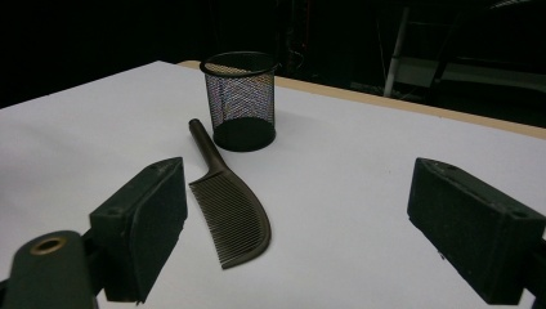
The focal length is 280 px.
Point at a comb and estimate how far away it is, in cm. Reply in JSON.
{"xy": [233, 213], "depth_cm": 25.1}
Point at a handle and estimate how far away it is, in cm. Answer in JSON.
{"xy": [216, 164], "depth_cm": 30.1}
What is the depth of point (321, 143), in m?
0.357
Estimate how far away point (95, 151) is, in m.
0.347
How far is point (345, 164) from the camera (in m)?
0.320
